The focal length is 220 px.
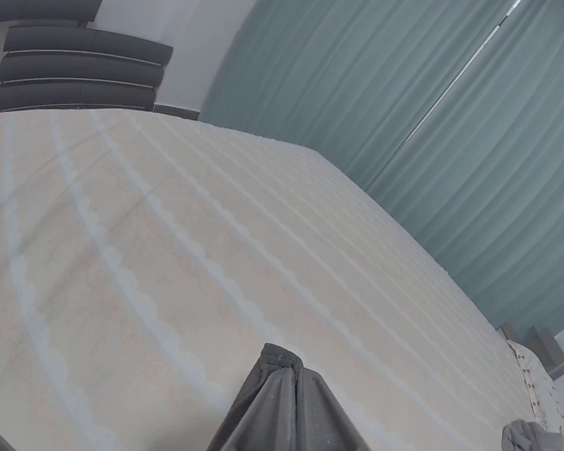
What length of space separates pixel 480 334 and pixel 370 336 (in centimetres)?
69.4

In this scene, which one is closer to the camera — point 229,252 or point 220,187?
point 229,252

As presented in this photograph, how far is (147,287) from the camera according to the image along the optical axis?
15.9 cm

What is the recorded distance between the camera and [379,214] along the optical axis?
0.847 m

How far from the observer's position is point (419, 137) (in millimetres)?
1096

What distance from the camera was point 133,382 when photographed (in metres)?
0.102

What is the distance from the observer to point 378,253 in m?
0.488

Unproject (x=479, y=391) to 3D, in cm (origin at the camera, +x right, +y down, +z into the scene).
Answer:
(41.7, 33.3, 26.7)

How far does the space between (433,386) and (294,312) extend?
0.256 metres

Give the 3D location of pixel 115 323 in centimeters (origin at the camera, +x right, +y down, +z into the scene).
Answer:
(-12.1, 6.4, 12.5)

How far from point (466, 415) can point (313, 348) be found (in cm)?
33.1

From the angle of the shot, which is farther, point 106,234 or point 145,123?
point 145,123

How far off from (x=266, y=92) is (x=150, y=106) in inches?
37.96

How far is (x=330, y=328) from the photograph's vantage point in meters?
0.224

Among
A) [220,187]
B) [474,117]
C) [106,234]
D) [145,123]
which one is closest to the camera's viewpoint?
[106,234]

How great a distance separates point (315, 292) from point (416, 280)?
0.402 metres

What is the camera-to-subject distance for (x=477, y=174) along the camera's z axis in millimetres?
953

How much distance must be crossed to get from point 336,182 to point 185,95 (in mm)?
1717

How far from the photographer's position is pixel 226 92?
5.705ft

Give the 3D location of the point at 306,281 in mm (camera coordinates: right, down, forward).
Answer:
(31, 70, 270)

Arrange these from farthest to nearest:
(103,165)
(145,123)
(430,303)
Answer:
(430,303) → (145,123) → (103,165)

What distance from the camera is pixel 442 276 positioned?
0.742 meters

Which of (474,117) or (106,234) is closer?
(106,234)
